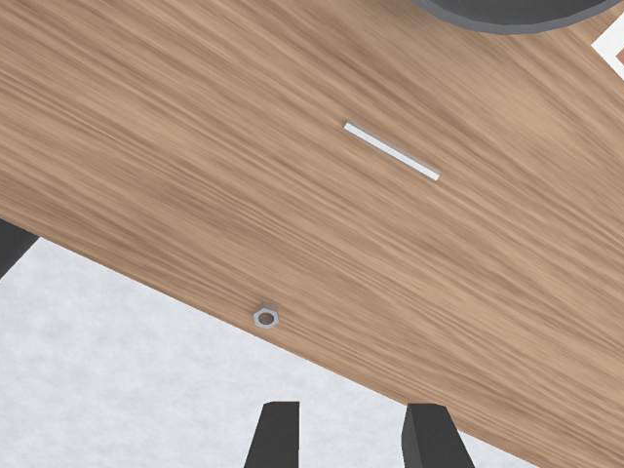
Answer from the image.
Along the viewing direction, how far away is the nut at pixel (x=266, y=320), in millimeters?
About 265 mm

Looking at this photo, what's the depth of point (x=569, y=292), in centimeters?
About 26.3 cm

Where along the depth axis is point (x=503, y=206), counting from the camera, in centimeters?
About 23.6 cm

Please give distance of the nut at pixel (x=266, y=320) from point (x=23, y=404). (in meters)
About 1.523 m

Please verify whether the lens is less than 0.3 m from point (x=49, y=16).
Yes

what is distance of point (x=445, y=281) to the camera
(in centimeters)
About 25.8 cm

